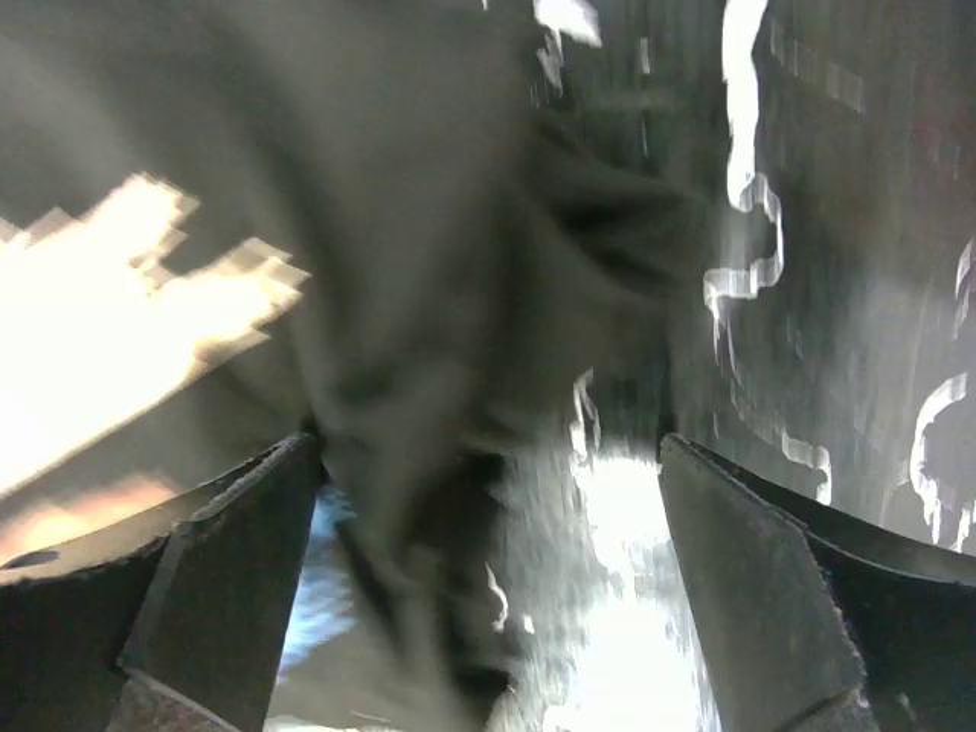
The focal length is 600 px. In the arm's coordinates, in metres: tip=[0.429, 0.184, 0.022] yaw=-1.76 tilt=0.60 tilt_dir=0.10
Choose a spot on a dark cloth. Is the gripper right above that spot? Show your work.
Dark cloth: at (485, 266)
Going straight down, the gripper lands at: (492, 438)
Gap right in the picture ≈ -0.001 m
Gap up in the picture ≈ 0.046 m
Picture right, in the arm's axes = (cos(yaw), sin(yaw)) = (cos(-1.76), sin(-1.76)) = (-0.188, -0.982)
Picture up, in the arm's axes = (-sin(yaw), cos(yaw)) = (0.982, -0.188)
Move = gap right × picture right + gap up × picture up = -0.001 × (-0.188, -0.982) + 0.046 × (0.982, -0.188) = (0.045, -0.008) m
New position = tip + move = (0.429, 0.184) + (0.045, -0.008) = (0.474, 0.176) m
Distance to move = √(0.045² + (-0.008)²) = 0.046 m
Lined up (within 0.02 m)? 0.046 ≥ 0.02, so no
